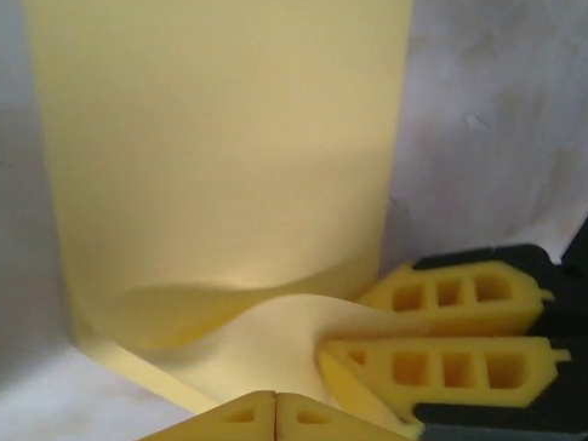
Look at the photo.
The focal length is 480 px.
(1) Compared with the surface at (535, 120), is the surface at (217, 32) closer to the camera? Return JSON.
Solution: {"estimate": true}
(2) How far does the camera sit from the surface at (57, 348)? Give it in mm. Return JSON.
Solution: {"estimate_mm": 100}
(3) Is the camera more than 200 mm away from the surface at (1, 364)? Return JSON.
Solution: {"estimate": false}
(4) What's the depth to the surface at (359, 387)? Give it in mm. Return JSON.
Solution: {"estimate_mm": 128}
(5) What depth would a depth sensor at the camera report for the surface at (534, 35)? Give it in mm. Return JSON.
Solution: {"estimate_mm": 192}
